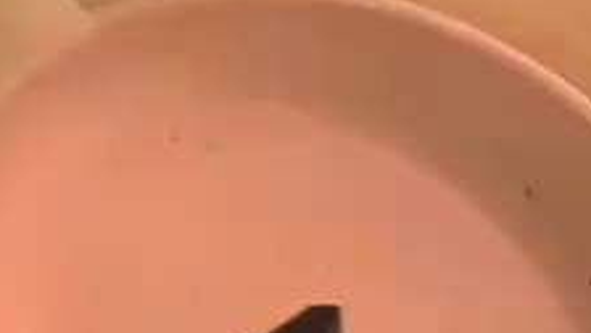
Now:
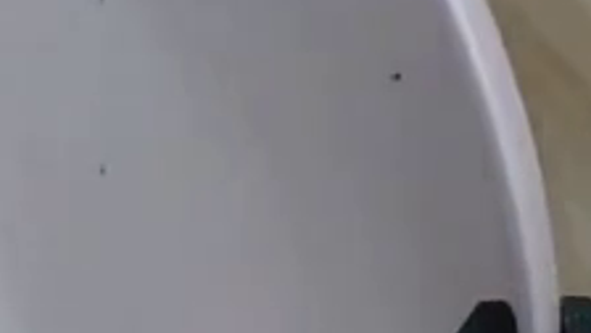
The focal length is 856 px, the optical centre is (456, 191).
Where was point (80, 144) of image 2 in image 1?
out of view
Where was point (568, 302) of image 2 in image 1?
on the gripper
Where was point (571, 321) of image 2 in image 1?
on the gripper
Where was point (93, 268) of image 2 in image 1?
out of view
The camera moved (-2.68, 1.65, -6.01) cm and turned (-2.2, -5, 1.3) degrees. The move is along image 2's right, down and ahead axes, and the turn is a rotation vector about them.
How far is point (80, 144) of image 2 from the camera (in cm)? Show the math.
In image 1: out of view, so can't triangulate
Estimated depth: about 16.2 cm
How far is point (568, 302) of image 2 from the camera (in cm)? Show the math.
In image 1: it moves with the camera, so can't triangulate
Estimated depth: about 10.3 cm
